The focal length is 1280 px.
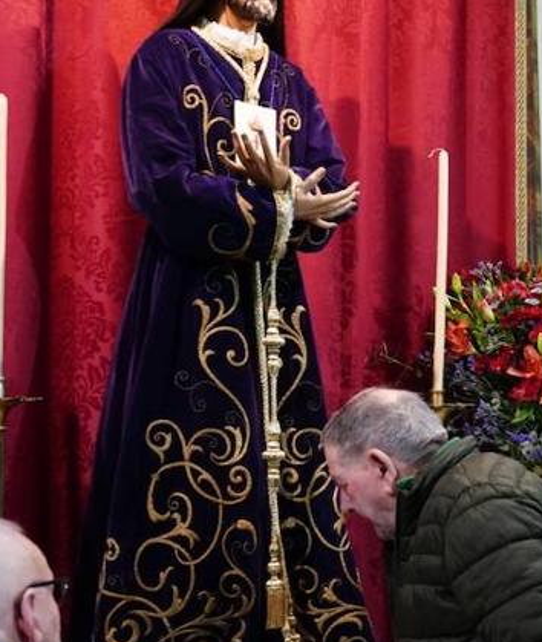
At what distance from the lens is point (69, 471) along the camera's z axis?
3299 millimetres

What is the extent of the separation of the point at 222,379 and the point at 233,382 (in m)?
0.03

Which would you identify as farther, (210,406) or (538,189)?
(538,189)

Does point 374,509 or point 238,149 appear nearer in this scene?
point 374,509

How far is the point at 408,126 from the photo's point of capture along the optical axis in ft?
13.5

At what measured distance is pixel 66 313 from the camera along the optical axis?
3320mm

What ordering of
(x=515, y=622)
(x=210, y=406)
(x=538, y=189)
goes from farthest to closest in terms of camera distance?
(x=538, y=189)
(x=210, y=406)
(x=515, y=622)

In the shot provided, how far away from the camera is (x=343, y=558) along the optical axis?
305 centimetres

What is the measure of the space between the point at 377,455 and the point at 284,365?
33.9 inches

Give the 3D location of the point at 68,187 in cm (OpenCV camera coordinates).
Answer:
(-52, -34, 335)

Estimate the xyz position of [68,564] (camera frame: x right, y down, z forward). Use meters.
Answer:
(-0.52, 0.63, 3.30)

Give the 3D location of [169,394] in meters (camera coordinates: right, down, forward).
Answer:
(-0.23, 0.17, 2.94)

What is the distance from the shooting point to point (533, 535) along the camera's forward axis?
208 cm

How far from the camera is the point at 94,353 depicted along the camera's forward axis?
3.31m

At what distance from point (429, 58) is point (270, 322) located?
1.52 metres

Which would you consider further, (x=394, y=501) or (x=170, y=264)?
(x=170, y=264)

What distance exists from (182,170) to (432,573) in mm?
1205

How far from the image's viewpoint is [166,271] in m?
3.01

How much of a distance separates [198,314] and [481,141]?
5.37 ft

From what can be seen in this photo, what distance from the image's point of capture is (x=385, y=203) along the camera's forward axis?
402cm

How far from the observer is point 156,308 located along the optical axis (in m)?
2.97

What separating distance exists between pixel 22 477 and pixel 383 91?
1.67 m

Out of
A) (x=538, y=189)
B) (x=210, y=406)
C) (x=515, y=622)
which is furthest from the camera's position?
(x=538, y=189)
